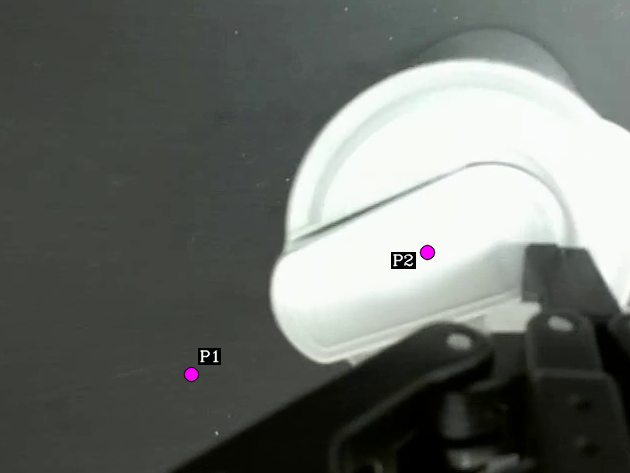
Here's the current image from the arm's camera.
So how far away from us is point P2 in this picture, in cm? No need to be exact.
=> I'd say 18 centimetres.
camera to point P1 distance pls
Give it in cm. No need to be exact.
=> About 50 centimetres.
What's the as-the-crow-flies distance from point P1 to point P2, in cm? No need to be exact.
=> About 36 centimetres.
